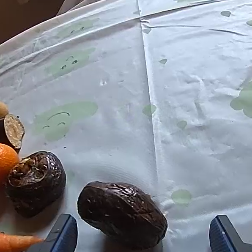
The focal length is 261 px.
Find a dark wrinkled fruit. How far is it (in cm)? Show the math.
Location: (121, 221)
Edge pixels: (84, 187), (163, 238)
Span in the image = sqrt((163 - 84)**2 + (238 - 187)**2) = 94 px
Real span ~ 4.5 cm
Depth = focal length * real span / span in the image = 261 * 4.5 / 94 = 12.5 cm
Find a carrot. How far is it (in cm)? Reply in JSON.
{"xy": [5, 244], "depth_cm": 14.2}
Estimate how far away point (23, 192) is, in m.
0.157
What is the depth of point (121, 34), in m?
0.286
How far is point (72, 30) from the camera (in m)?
0.345
